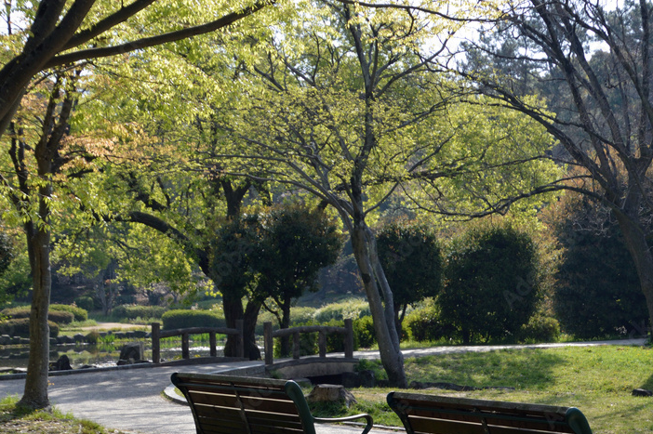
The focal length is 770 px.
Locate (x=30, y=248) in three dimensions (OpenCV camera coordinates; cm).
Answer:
(-392, 42, 1026)

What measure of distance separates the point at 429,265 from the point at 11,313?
85.1 feet

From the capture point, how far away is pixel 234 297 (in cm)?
2153

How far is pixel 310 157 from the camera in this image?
52.0 feet

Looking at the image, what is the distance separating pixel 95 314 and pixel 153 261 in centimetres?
3128

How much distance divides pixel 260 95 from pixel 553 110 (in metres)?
7.61

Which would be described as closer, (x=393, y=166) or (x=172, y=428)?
(x=172, y=428)

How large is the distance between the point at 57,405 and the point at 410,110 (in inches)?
378

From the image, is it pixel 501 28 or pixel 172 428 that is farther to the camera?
pixel 501 28

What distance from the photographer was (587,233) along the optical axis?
26597 millimetres

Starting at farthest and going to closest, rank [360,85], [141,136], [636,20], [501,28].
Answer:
[636,20], [360,85], [501,28], [141,136]

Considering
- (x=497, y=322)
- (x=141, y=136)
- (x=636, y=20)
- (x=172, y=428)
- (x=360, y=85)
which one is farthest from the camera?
(x=636, y=20)

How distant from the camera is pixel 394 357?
16009 mm

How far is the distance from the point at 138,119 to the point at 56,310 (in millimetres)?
31290

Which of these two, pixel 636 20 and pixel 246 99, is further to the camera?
pixel 636 20

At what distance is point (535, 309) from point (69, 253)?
15.0 m

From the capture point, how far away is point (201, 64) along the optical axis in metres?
12.6

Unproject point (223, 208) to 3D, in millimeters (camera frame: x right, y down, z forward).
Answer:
(-3286, -264, 24789)

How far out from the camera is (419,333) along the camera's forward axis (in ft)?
89.9

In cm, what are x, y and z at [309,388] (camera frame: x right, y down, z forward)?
(-33, 330, 1474)

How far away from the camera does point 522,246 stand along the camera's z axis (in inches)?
1008

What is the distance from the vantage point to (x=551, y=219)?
28.3m

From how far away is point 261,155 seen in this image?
16315 mm
